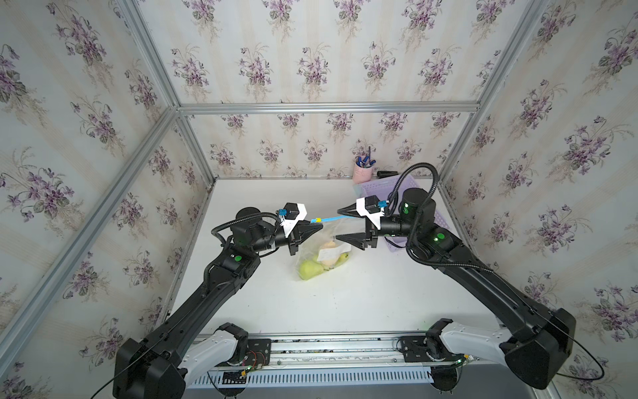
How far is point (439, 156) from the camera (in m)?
1.19
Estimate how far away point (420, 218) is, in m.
0.51
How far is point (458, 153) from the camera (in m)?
1.12
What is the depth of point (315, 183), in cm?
122.8
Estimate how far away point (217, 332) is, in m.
0.62
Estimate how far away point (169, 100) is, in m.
0.91
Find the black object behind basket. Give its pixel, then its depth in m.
(381, 174), 1.244 m
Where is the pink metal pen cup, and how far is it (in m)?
(360, 174), 1.150 m
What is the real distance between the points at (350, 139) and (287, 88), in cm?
35.5
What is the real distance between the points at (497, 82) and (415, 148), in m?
0.38
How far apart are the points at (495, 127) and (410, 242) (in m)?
0.71
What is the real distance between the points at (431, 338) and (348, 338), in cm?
25.2
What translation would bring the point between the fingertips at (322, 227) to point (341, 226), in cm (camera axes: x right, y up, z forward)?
5.4, -0.1, 3.9
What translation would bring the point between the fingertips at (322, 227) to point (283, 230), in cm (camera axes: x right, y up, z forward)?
-9.8, -0.2, -4.9
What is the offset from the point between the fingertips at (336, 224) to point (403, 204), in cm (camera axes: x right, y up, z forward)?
14.4, 5.3, -8.2
